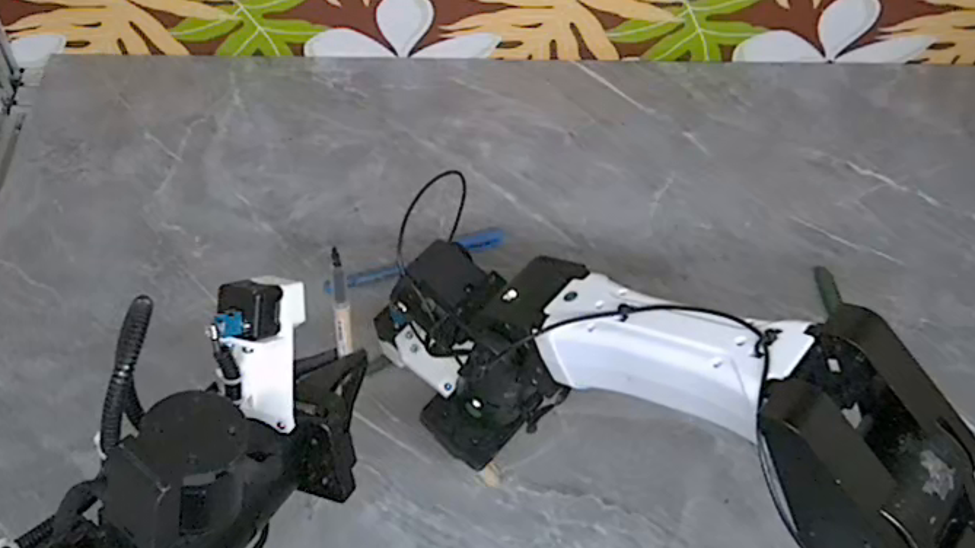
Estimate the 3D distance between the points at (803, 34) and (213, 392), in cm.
88.5
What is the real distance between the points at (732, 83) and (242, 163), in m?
0.56
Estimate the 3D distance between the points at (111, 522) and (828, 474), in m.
0.37
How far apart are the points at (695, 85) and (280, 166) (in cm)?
48.1
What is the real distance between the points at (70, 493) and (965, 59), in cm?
110.8
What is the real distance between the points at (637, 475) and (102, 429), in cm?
53.0
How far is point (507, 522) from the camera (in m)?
0.90
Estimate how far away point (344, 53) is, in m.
1.23
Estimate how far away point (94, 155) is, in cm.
115.7
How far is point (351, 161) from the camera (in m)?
1.16
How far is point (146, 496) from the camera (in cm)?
52.7
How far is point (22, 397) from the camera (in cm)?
98.3
